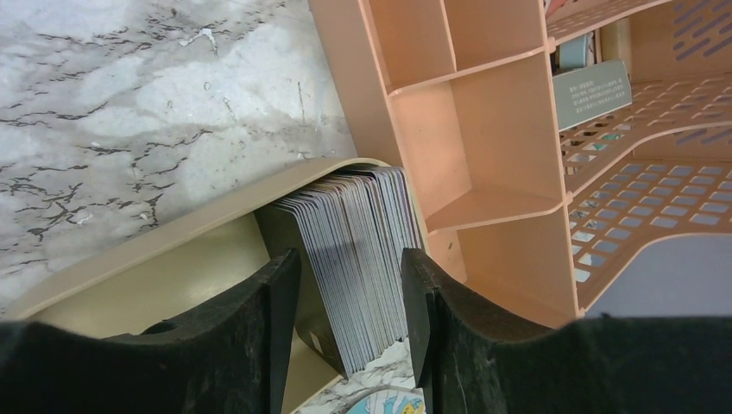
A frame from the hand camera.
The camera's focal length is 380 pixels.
(1) The gripper tips — how far from the tan tray at (x=154, y=276)?
Solution: Around 9.4 cm, I'd say.
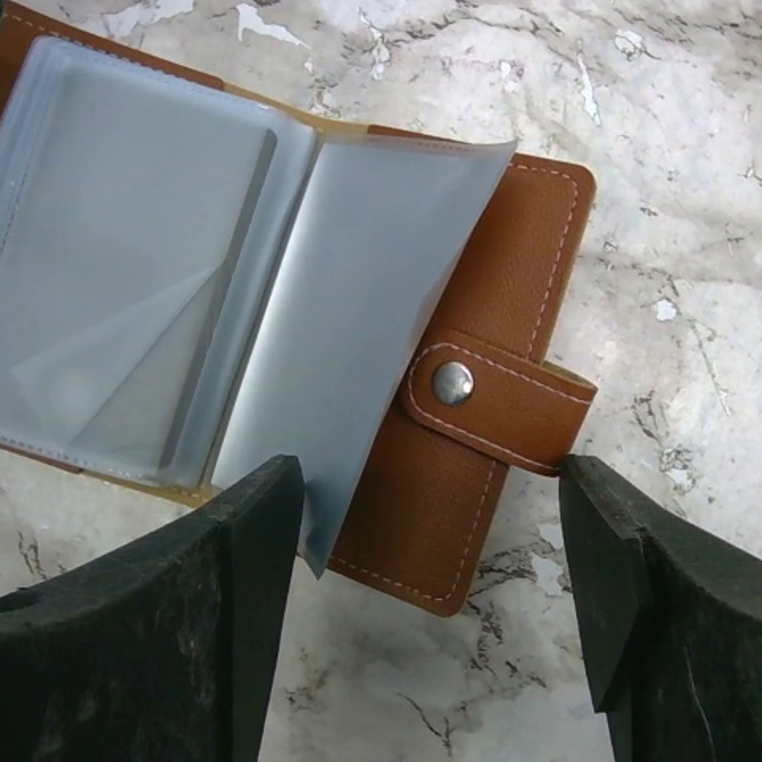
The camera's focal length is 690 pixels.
(2) The gripper tips — how far from the brown leather card holder at (x=446, y=451)?
Solution: Around 0.5 cm, I'd say.
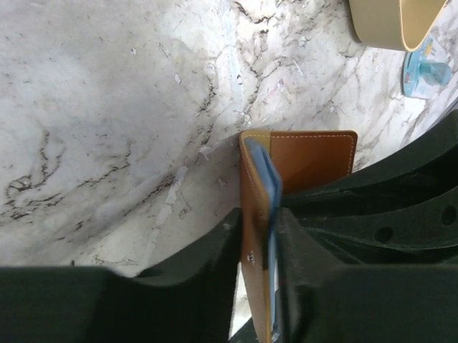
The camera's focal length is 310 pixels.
(3) The gripper tips — how far from the card holder at (x=311, y=155)?
Solution: Around 6.9 cm, I'd say.
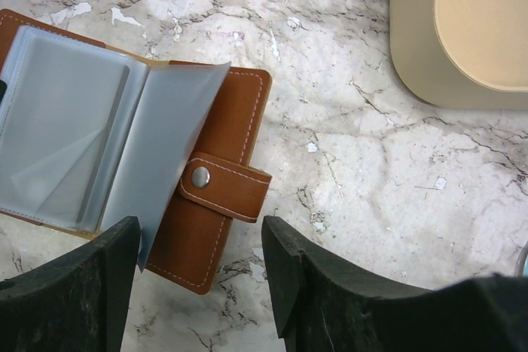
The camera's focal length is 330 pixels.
(4) The gripper tips — how far from the tan tray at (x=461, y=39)?
Solution: Around 19.1 cm, I'd say.
